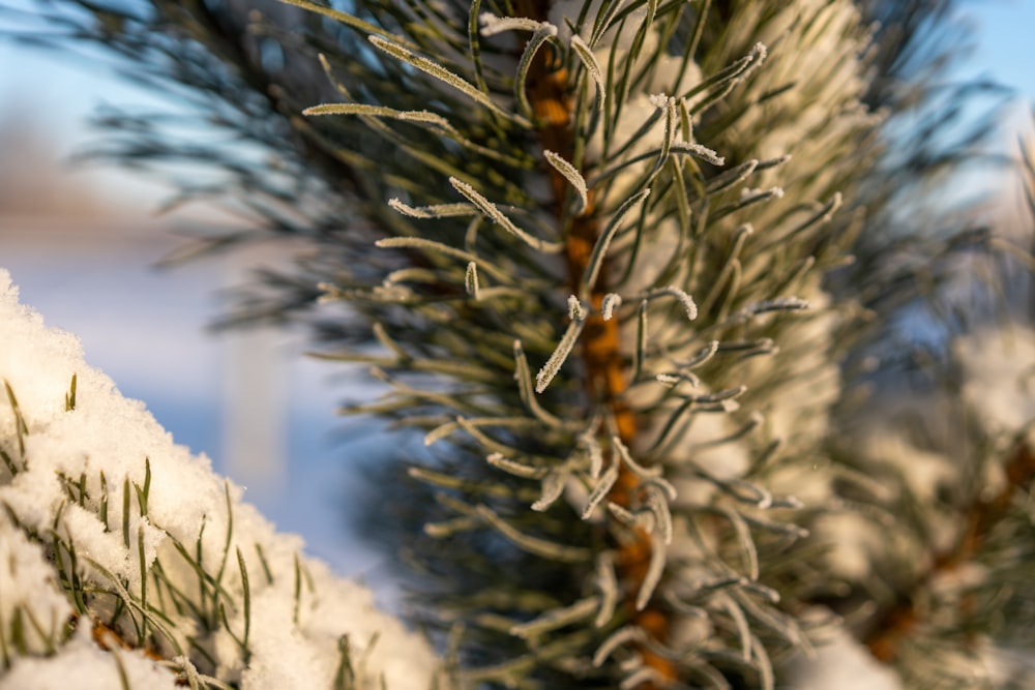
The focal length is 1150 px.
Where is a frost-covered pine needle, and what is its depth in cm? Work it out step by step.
Pixel: (503, 218)
Edges: (449, 180), (556, 252)
Size in pixels = √((556 − 449)² + (252 − 180)²) = 129 px
Real size ≈ 3.7 cm
Distance from the camera = focal length × real size / size in pixels = 1150 × 3.7 / 129 = 33.0 cm
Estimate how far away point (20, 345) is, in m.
0.30
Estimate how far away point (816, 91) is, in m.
0.43
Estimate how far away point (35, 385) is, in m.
0.30
